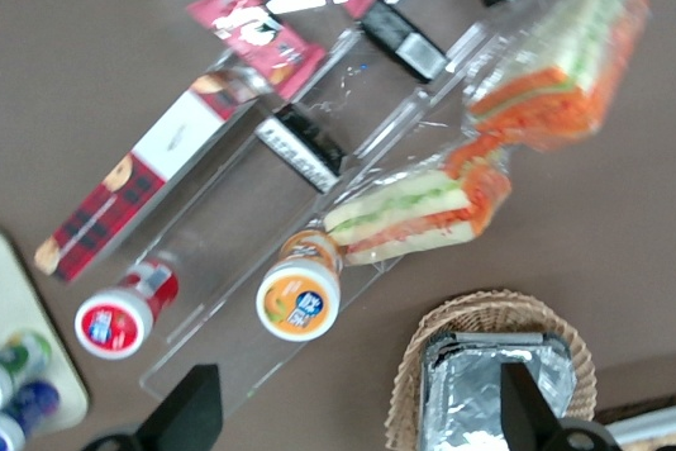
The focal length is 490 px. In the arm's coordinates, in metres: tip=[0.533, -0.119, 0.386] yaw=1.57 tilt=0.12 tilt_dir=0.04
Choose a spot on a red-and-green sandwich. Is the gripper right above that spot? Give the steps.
Red-and-green sandwich: pixel (409, 213)
Spot straight below the gripper: (380, 212)
Gap right in the image ≈ 0.019 m
Gap up in the image ≈ 0.004 m
Image right, in the arm's axes = (cos(yaw), sin(yaw)) = (cos(1.57), sin(1.57)) = (0.001, 1.000)
Image up, in the arm's axes = (-sin(yaw), cos(yaw)) = (-1.000, 0.001)
Move = gap right × image right + gap up × image up = 0.019 × (0.001, 1.000) + 0.004 × (-1.000, 0.001) = (-0.004, 0.019) m
Target = tip + move = (0.533, -0.119) + (-0.004, 0.019) = (0.529, -0.100) m
Distance to move = √((-0.004)² + 0.019²) = 0.019 m
Lined up (within 0.02 m)? 0.019 < 0.02, so yes
